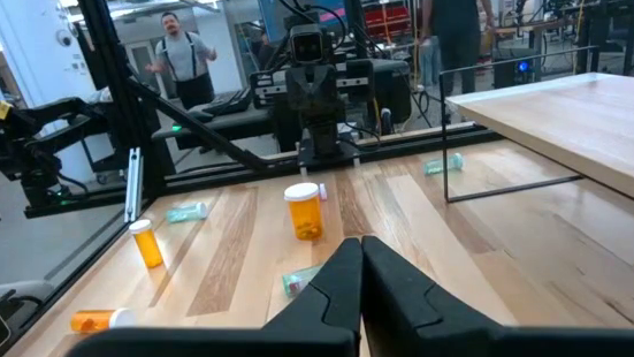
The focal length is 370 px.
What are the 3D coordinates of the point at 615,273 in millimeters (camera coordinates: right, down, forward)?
(284, 90, 340)

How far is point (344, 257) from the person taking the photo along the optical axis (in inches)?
3.48

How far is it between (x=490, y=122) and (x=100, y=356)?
0.39 m

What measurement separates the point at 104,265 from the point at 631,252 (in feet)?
2.14

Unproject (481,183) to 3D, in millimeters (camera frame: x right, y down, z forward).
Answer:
(258, 8, 573)

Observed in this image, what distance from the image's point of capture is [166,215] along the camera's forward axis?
0.65 m

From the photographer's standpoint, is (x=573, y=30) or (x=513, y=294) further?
(x=573, y=30)

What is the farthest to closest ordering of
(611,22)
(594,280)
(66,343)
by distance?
(611,22) → (66,343) → (594,280)

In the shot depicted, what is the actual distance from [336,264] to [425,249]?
37.7 cm

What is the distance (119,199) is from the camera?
0.79m

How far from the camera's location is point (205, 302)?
41.1cm

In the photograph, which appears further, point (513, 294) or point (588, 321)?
point (513, 294)

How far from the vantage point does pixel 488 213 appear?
0.48m

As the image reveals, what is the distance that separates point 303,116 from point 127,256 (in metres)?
0.39

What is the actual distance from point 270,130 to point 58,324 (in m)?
0.86

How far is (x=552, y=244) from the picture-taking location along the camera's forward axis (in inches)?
15.65

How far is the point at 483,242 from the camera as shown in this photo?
1.395 ft

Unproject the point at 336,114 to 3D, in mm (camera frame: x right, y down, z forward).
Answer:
(39, -123, 722)

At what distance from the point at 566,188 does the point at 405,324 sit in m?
0.56

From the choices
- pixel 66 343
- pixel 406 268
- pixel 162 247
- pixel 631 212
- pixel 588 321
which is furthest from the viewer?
pixel 162 247

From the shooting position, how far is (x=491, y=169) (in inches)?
24.14

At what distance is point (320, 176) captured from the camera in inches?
28.53
